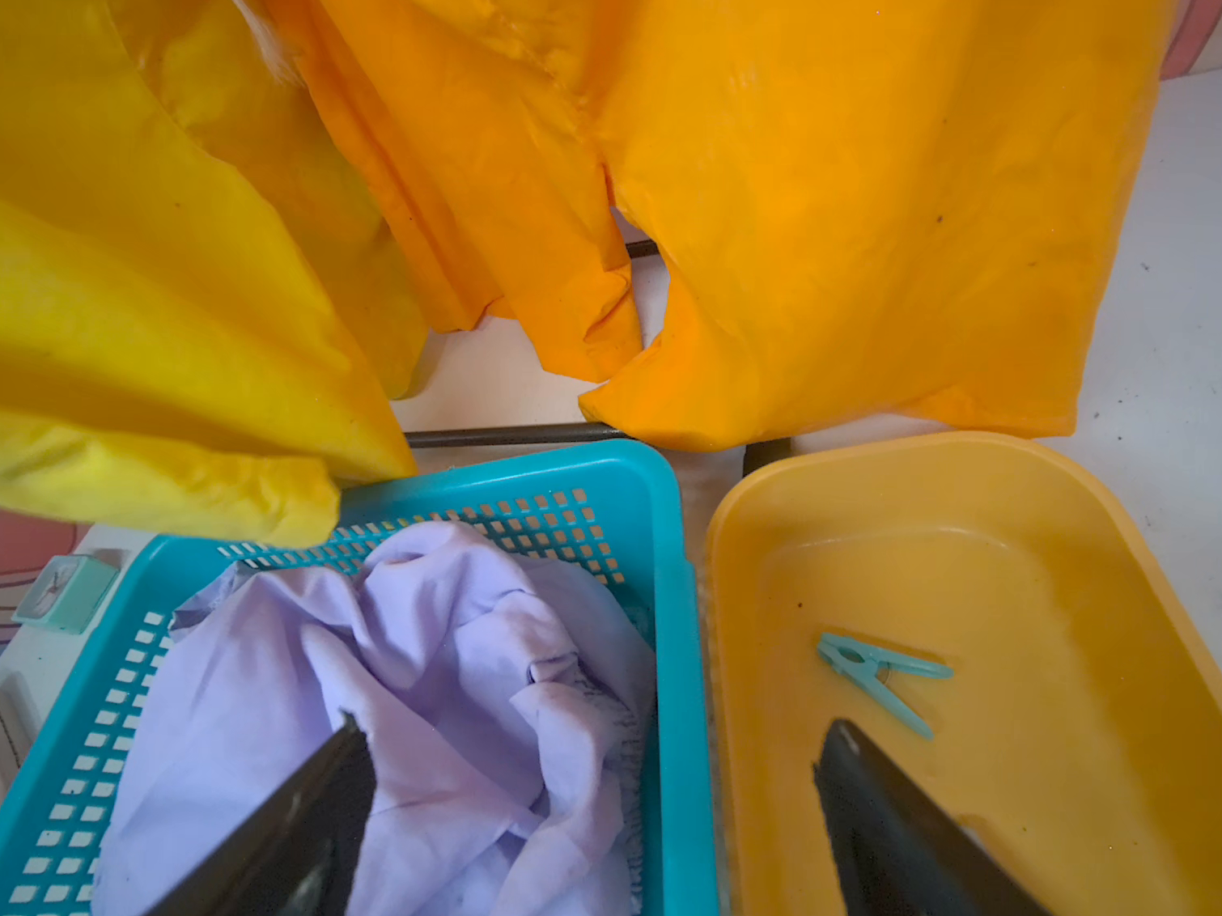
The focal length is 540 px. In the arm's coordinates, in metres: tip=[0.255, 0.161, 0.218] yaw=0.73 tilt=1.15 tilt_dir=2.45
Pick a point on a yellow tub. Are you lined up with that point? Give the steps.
Yellow tub: pixel (1111, 630)
Spot straight below the gripper: (707, 821)
Offset right in the image: about 0.161 m
Offset up in the image: about 0.063 m
Image right, in the arm's axes = (cos(yaw), sin(yaw)) = (cos(0.73), sin(0.73)) = (0.745, 0.667)
Image up, in the arm's axes = (-sin(yaw), cos(yaw)) = (-0.667, 0.745)
Move = offset right * image right + offset up * image up = 0.161 * (0.745, 0.667) + 0.063 * (-0.667, 0.745) = (0.078, 0.154) m
Goal = tip + move = (0.255, 0.161) + (0.078, 0.154) = (0.333, 0.315) m
Distance to move = sqrt(0.078^2 + 0.154^2) = 0.173 m
Lined up (within 0.02 m)? 0.173 >= 0.02, so no
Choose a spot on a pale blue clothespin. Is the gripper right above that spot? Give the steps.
Pale blue clothespin: pixel (874, 680)
Spot straight below the gripper: (707, 821)
Offset right in the image: about 0.072 m
Offset up in the image: about 0.059 m
Image right, in the arm's axes = (cos(yaw), sin(yaw)) = (cos(0.73), sin(0.73)) = (0.745, 0.667)
Image up, in the arm's axes = (-sin(yaw), cos(yaw)) = (-0.667, 0.745)
Move = offset right * image right + offset up * image up = 0.072 * (0.745, 0.667) + 0.059 * (-0.667, 0.745) = (0.014, 0.092) m
Goal = tip + move = (0.255, 0.161) + (0.014, 0.092) = (0.269, 0.253) m
Distance to move = sqrt(0.014^2 + 0.092^2) = 0.093 m
Lined up (within 0.02 m)? 0.093 >= 0.02, so no
